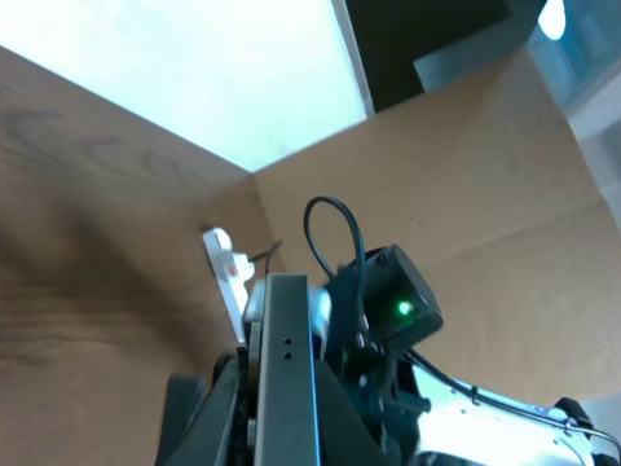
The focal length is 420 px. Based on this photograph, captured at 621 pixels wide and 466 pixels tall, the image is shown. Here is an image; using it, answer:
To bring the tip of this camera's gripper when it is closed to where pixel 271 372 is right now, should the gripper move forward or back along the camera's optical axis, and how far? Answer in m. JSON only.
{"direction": "back", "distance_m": 0.020}

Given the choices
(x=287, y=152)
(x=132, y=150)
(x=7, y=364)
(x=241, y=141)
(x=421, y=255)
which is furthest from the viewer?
(x=287, y=152)

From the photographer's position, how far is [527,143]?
0.996 metres

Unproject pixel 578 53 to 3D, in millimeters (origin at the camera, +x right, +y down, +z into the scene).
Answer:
(1760, -1179, 2831)

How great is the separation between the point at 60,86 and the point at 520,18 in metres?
1.007

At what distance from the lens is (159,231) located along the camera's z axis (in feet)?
2.067

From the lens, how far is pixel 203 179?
0.876 metres

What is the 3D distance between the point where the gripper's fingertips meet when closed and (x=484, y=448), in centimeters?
31.6

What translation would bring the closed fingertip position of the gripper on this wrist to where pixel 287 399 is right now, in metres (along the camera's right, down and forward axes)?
(0.002, -0.006, -0.024)

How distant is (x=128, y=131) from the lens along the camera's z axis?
2.146 feet

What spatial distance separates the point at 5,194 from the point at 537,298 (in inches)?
39.92

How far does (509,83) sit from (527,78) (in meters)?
0.039

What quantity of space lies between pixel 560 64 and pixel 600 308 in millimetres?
2545

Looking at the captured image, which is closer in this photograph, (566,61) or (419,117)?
(419,117)

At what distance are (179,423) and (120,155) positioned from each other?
0.495m

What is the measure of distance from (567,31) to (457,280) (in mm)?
2720

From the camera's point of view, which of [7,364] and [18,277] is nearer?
[7,364]

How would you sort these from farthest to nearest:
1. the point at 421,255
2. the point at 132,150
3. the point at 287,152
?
the point at 287,152, the point at 421,255, the point at 132,150

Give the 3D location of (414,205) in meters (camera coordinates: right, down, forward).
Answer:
(0.258, -0.070, 1.066)

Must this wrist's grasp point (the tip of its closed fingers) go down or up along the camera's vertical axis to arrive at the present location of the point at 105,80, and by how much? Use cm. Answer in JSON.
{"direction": "up", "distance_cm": 25.1}

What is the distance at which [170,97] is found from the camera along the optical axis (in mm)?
694

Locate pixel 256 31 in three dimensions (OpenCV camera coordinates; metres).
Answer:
(-0.080, -0.298, 0.618)

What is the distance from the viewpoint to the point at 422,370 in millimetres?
366

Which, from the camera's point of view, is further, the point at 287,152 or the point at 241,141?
the point at 287,152

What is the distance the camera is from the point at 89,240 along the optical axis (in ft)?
1.559

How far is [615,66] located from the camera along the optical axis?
2032 mm

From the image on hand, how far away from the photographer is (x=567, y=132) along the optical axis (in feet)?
3.188
